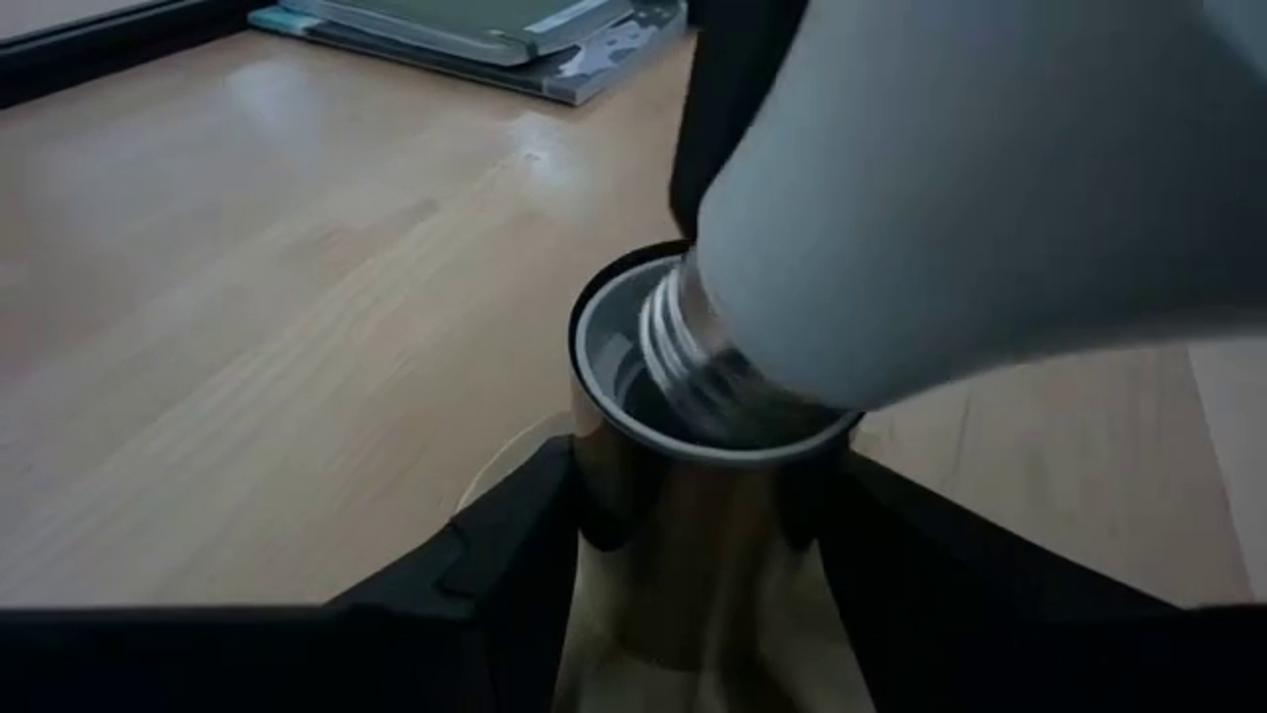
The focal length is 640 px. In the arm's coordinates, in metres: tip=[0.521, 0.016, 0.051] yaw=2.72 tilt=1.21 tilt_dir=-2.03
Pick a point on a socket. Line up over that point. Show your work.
Socket: pixel (674, 446)
Going straight down, the gripper lands at: (666, 599)
Offset right in the image ≈ -0.009 m
Offset up in the image ≈ -0.021 m, after correcting for the viewing angle (in raw pixels, the point is above the landing spot)
Image right, in the arm's axes = (cos(yaw), sin(yaw)) = (cos(2.72), sin(2.72)) = (-0.912, 0.409)
Image up, in the arm's axes = (-sin(yaw), cos(yaw)) = (-0.409, -0.912)
Move = offset right × image right + offset up × image up = -0.009 × (-0.912, 0.409) + (-0.021) × (-0.409, -0.912) = (0.017, 0.015) m
New position = tip + move = (0.521, 0.016) + (0.017, 0.015) = (0.538, 0.031) m
Length of the move = √(0.017² + 0.015²) = 0.023 m
Already lined up (within 0.02 m)? 0.023 ≥ 0.02, so no
